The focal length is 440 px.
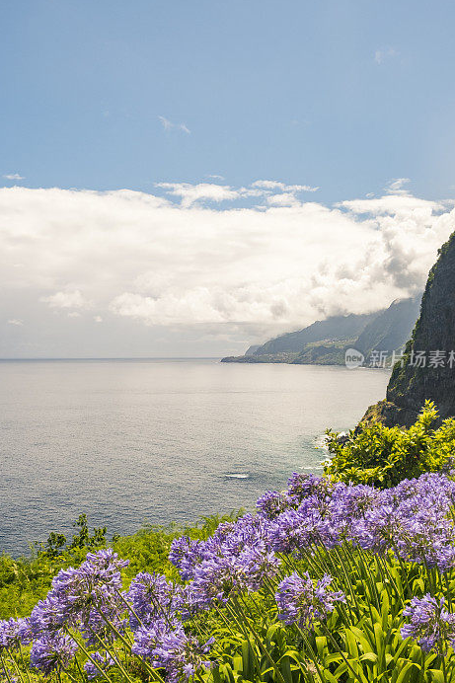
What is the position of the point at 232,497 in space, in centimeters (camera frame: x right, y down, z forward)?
(62, 1912, 5210)

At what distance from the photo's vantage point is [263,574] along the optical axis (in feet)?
12.9

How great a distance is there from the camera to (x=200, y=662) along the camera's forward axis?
3.50 meters

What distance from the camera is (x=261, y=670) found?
4.14 metres

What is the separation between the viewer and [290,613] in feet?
12.1

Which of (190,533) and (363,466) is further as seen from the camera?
(190,533)

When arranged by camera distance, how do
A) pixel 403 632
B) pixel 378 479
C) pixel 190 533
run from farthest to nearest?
1. pixel 190 533
2. pixel 378 479
3. pixel 403 632

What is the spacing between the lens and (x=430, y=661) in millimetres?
4216

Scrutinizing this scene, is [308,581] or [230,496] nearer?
[308,581]

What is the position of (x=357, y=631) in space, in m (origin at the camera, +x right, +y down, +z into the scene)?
(1.32, 2.96, 4.31)

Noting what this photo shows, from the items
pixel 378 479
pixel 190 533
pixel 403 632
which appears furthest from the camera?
pixel 190 533

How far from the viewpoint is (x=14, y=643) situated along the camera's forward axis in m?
4.74

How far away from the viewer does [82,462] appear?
72909 millimetres

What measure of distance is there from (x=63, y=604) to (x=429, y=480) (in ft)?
19.3

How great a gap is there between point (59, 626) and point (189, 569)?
1.28m

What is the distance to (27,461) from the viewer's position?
73752 millimetres

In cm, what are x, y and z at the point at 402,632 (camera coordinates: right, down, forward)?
(150, 252, 365)

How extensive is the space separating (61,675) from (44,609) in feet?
10.0

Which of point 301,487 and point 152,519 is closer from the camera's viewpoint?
point 301,487

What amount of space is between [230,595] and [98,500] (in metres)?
53.4

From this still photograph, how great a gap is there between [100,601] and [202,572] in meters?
0.92

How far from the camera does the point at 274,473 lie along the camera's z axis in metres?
62.5

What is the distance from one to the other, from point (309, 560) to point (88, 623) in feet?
8.23
